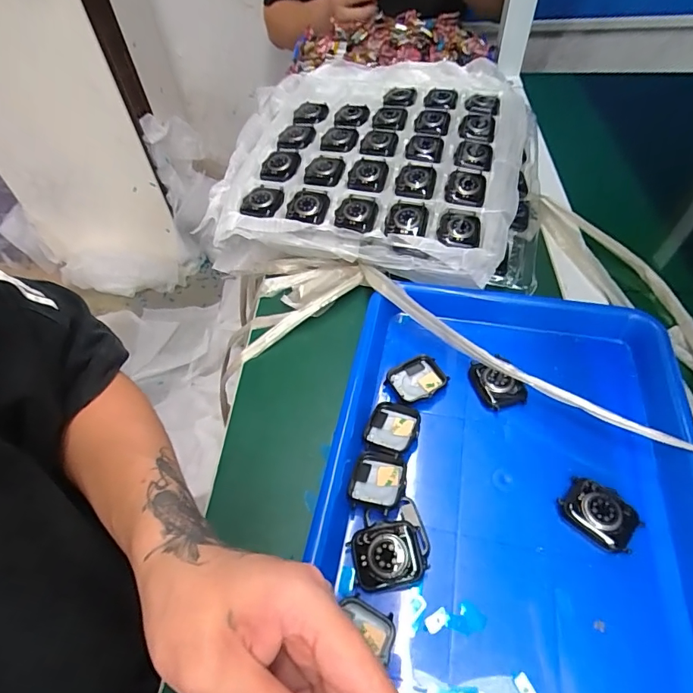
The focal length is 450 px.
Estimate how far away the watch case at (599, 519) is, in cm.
30.2
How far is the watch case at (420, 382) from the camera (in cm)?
37.4
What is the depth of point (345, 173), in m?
0.490
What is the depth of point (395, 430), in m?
0.342
